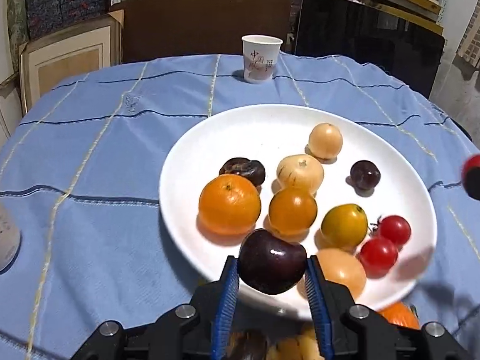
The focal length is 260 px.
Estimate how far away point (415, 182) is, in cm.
24.2
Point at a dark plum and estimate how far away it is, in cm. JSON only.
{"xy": [272, 261], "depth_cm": 10.9}
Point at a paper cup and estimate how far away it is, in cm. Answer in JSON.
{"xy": [260, 57], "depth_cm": 39.1}
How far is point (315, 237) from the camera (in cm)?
20.9
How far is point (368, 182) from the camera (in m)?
0.244
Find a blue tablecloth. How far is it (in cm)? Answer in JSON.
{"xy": [108, 159], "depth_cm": 25.3}
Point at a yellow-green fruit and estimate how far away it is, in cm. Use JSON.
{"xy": [343, 225], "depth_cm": 18.1}
